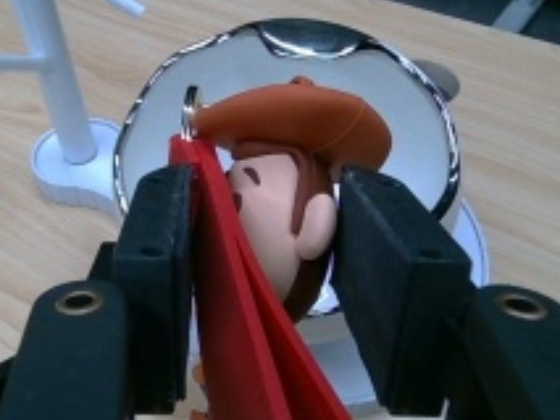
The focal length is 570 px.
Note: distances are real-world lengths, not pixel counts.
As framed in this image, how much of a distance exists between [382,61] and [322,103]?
130 millimetres

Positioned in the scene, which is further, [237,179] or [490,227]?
[490,227]

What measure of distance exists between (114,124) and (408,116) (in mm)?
190

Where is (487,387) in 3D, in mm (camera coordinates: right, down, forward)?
(23, 20, 67)

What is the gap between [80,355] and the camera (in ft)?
0.19

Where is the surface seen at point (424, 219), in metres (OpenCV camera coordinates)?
(0.021, 0.001, 0.088)

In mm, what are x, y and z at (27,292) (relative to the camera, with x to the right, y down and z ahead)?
(-129, 42, 280)

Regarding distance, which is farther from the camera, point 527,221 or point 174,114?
point 527,221

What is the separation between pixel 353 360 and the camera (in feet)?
0.81

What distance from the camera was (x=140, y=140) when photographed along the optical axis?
23.6 centimetres

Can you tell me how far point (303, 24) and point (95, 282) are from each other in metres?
0.17

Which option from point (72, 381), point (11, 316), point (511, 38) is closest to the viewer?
point (72, 381)

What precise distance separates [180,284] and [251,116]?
43mm

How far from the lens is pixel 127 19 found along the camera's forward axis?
1.448 feet

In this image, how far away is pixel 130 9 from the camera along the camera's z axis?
250mm

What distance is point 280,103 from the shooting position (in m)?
0.11

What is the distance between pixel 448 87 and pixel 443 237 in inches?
12.88

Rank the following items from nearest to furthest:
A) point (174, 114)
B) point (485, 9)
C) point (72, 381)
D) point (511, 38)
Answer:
point (72, 381), point (174, 114), point (511, 38), point (485, 9)

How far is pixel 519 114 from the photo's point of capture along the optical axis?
1.217 ft

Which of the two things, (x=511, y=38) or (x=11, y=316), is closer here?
(x=11, y=316)

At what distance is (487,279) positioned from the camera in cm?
27.5

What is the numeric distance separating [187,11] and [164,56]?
0.06 m

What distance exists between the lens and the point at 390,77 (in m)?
0.23
